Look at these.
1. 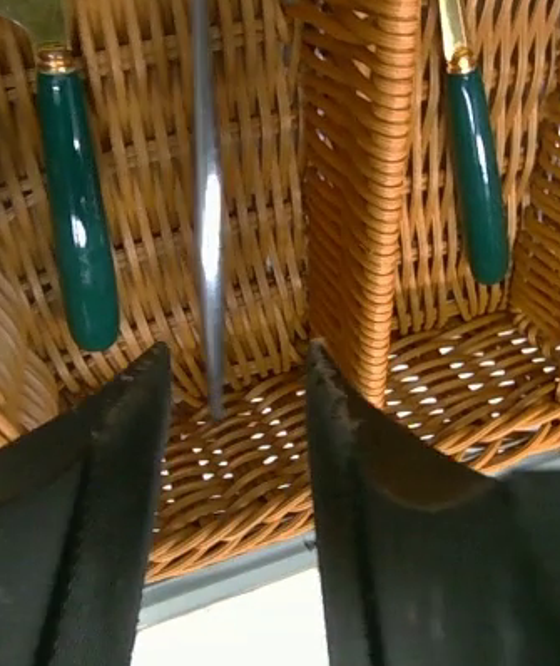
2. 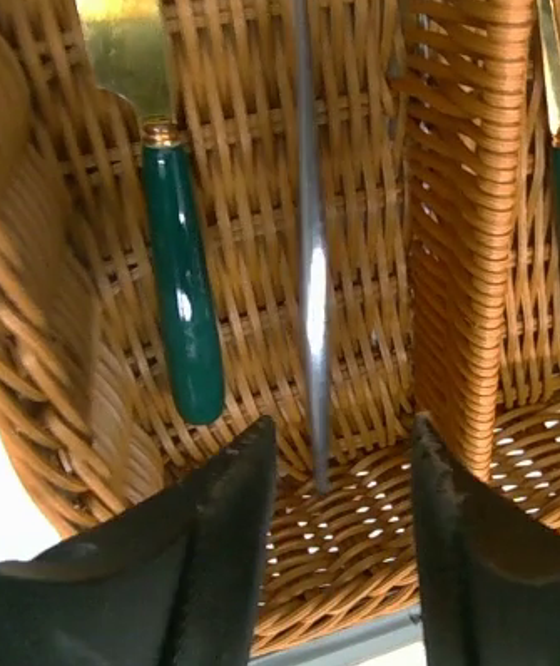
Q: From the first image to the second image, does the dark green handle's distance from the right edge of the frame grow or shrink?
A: Shrink.
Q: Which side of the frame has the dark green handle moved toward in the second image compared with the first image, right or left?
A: Right.
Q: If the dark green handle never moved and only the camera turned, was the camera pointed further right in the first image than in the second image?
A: Yes.
